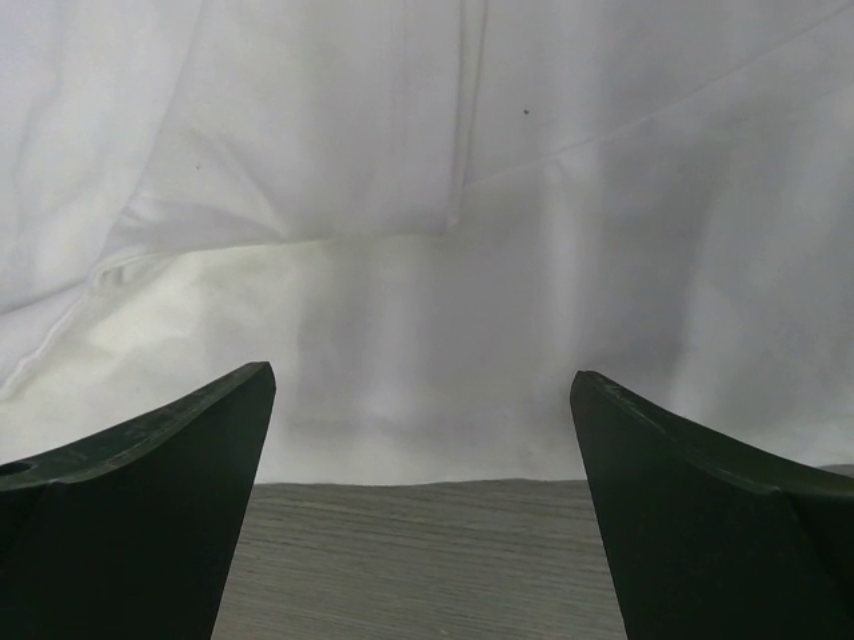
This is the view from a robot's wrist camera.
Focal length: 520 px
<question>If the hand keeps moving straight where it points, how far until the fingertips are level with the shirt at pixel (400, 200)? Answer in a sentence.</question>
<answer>Counting only the direction the gripper points, the shirt at pixel (400, 200) is ahead of the jaw tips by 4.7 centimetres.</answer>
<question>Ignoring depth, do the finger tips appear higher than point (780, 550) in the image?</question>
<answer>Yep.</answer>
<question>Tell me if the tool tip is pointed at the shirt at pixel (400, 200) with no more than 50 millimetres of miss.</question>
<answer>Yep</answer>
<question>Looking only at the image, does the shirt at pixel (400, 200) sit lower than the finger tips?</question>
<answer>Nope.</answer>
